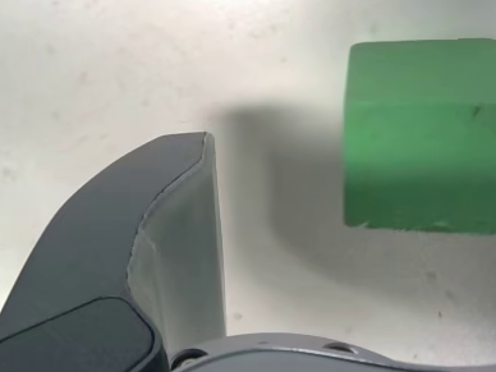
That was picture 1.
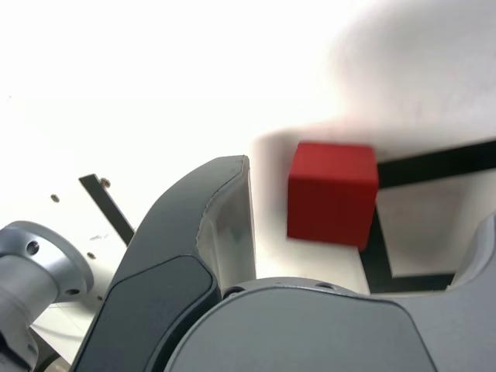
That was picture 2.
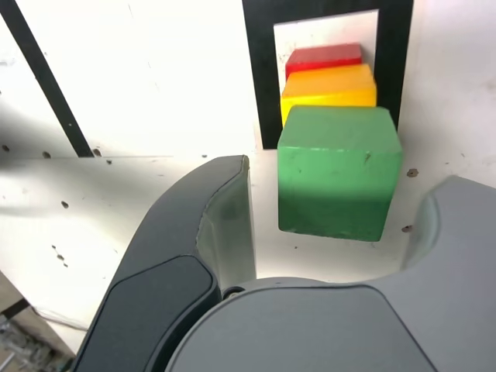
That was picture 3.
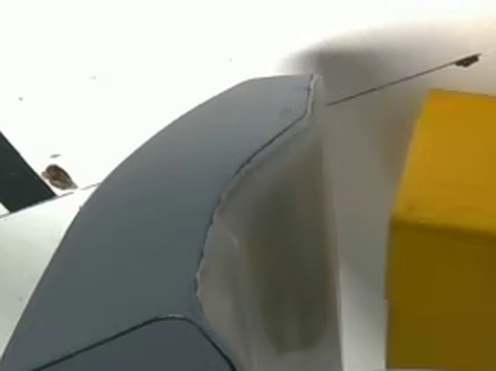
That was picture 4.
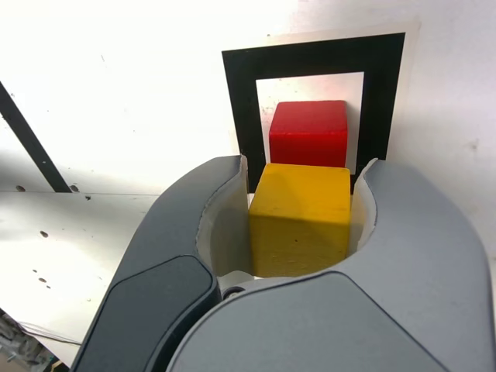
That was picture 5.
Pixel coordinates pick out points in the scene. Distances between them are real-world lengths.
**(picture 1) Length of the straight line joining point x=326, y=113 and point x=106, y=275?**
Roughly 10.9 cm.

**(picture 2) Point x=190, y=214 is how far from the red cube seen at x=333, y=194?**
Close to 7.4 cm.

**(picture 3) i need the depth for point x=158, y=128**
That's 25.6 cm.

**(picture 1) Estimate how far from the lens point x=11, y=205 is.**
That's 23.1 cm.

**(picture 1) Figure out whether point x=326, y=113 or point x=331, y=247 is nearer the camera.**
Looks like point x=326, y=113.

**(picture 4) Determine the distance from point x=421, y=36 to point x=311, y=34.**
The distance is about 2.2 cm.

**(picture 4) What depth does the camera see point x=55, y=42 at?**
About 16.9 cm.

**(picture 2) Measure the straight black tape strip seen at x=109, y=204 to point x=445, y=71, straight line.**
I'd say 23.9 cm.

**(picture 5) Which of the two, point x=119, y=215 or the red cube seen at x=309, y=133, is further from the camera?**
Point x=119, y=215 is further away.

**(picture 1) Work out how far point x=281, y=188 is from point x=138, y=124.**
It's about 5.9 cm.

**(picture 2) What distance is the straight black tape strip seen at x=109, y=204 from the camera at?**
24.6 cm.

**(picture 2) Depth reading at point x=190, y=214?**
Depth: 8.8 cm.

